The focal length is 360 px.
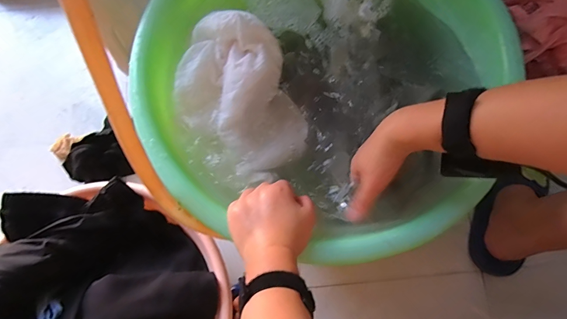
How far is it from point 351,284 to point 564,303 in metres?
0.32

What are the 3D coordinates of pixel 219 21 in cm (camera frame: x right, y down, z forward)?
(-8.4, -18.2, 47.5)

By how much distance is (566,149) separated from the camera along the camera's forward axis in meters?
0.24

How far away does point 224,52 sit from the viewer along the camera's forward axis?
19.38 inches

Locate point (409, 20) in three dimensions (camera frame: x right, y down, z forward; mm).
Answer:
(194, -214, 554)

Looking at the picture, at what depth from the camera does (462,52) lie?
1.713 ft

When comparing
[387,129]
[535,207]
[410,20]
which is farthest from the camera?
[410,20]

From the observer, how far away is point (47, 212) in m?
0.50

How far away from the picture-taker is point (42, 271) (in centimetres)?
44.5

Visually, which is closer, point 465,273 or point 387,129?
point 387,129

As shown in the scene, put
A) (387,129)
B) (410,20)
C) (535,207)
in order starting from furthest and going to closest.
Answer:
1. (410,20)
2. (535,207)
3. (387,129)

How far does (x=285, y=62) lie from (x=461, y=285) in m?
0.47

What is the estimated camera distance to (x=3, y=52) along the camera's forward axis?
0.72 metres

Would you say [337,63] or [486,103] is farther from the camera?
[337,63]

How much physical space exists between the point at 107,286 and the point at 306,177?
286 millimetres

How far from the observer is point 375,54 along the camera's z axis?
53.6 cm

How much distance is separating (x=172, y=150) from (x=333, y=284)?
35.5cm

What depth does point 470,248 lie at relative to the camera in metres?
0.61

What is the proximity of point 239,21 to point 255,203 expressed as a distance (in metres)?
0.24

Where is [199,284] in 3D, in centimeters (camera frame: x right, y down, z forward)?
(-11.1, 16.4, 47.2)

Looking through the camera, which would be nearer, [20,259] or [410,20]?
[20,259]

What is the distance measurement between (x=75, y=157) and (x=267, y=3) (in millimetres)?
401

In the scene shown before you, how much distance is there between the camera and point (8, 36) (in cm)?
72.6
